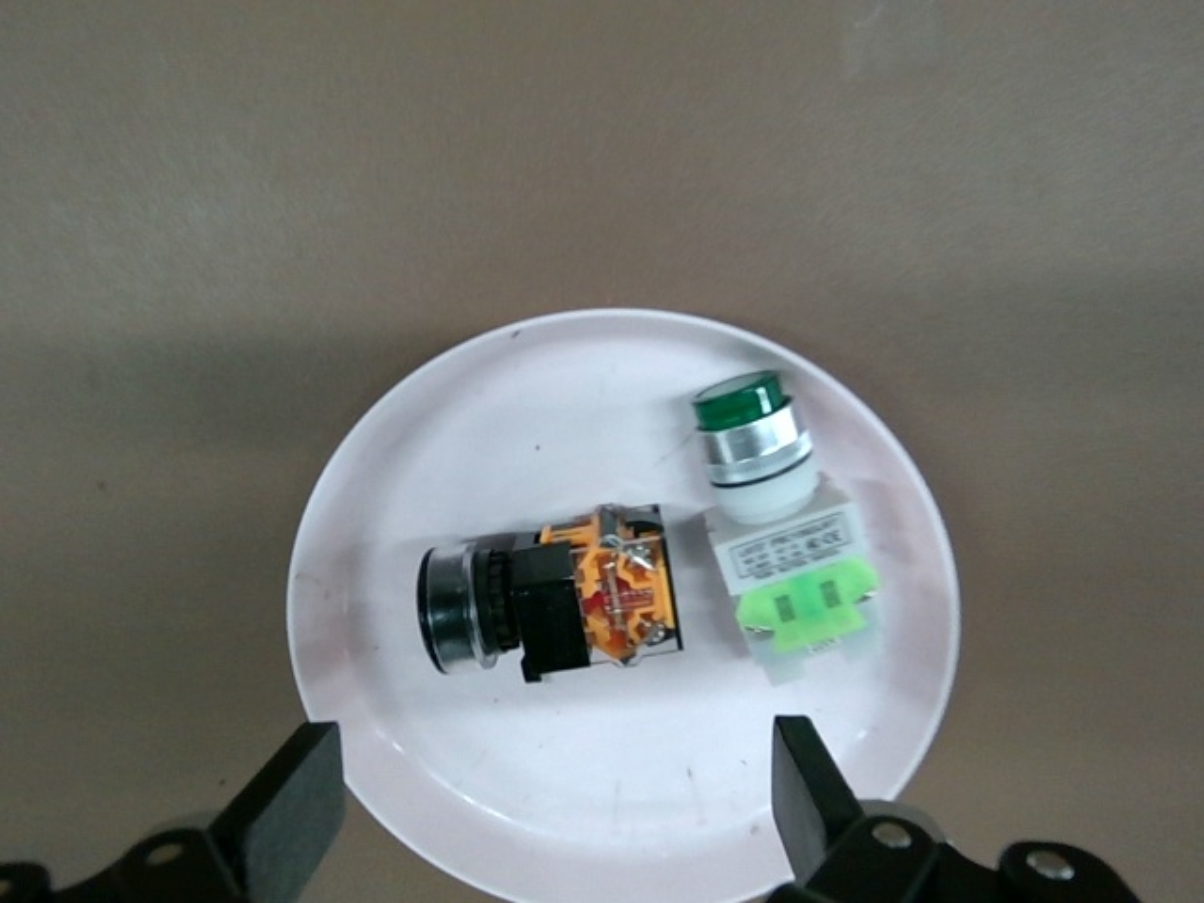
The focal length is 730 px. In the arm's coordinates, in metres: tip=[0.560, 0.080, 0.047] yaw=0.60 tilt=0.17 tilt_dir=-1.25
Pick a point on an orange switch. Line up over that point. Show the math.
Orange switch: at (565, 602)
Spot straight below the gripper: (573, 670)
Offset right in the picture: about -0.001 m
Offset up in the picture: about 0.019 m
Picture right, in the arm's axes = (cos(yaw), sin(yaw)) = (cos(0.60), sin(0.60)) = (0.825, 0.565)
Picture up, in the arm's axes = (-sin(yaw), cos(yaw)) = (-0.565, 0.825)
Move = offset right * picture right + offset up * picture up = -0.001 * (0.825, 0.565) + 0.019 * (-0.565, 0.825) = (-0.012, 0.015) m
New position = tip + move = (0.560, 0.080) + (-0.012, 0.015) = (0.548, 0.095) m
Length of the move = sqrt((-0.012)^2 + 0.015^2) = 0.019 m
Already lined up (within 0.02 m)? 0.019 < 0.02, so yes
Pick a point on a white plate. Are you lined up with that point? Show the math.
White plate: at (471, 412)
Spot straight below the gripper: (573, 670)
Offset right in the picture: about -0.029 m
Offset up in the picture: about 0.064 m
Picture right, in the arm's axes = (cos(yaw), sin(yaw)) = (cos(0.60), sin(0.60)) = (0.825, 0.565)
Picture up, in the arm's axes = (-sin(yaw), cos(yaw)) = (-0.565, 0.825)
Move = offset right * picture right + offset up * picture up = -0.029 * (0.825, 0.565) + 0.064 * (-0.565, 0.825) = (-0.060, 0.036) m
New position = tip + move = (0.560, 0.080) + (-0.060, 0.036) = (0.500, 0.116) m
Length of the move = sqrt((-0.060)^2 + 0.036^2) = 0.070 m
Lined up (within 0.02 m)? 0.070 >= 0.02, so no
